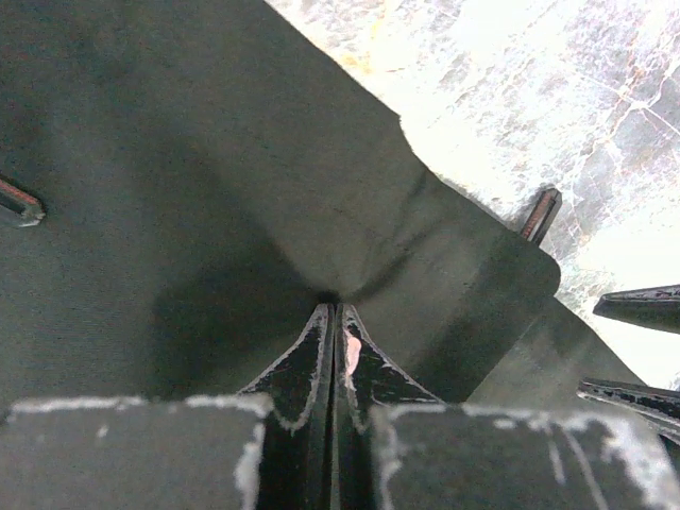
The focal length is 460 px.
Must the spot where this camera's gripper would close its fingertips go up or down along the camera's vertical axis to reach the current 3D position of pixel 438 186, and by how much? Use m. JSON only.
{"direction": "up", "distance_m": 0.041}

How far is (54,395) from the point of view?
0.443 ft

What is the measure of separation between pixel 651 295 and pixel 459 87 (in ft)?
0.291

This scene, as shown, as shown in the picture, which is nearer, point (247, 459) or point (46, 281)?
point (247, 459)

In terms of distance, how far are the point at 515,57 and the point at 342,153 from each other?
6.3 cm

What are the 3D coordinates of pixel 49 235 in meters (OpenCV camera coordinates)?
(-0.078, -0.005, 0.122)

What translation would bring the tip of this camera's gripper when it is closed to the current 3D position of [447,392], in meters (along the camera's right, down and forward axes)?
(0.039, 0.029, 0.009)

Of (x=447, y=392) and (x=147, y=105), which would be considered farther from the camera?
(x=447, y=392)

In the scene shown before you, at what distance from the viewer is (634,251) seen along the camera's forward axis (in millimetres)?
176

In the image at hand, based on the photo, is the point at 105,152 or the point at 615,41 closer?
the point at 105,152

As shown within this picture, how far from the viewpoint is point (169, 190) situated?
0.418ft

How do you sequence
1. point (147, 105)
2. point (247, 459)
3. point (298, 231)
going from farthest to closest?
point (298, 231) > point (147, 105) > point (247, 459)

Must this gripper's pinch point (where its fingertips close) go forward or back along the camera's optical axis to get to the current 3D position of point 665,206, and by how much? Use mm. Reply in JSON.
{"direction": "forward", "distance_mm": 24}

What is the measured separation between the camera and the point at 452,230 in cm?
15.0

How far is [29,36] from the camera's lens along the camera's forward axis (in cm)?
10.7

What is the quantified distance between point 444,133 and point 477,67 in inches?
0.86

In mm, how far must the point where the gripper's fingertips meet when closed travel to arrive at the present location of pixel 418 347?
33

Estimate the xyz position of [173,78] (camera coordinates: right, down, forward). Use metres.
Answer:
(-0.043, -0.046, 0.119)

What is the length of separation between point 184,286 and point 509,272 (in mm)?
105

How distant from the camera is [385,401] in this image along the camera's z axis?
0.249 ft

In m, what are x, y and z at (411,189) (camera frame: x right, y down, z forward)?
(0.023, -0.021, 0.145)

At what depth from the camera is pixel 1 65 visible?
0.107 meters

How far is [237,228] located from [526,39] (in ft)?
0.349

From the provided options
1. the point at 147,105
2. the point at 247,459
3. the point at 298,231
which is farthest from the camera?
the point at 298,231

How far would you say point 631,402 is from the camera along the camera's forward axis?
13.3 centimetres

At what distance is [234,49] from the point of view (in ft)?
0.395

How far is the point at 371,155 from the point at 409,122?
1.6cm
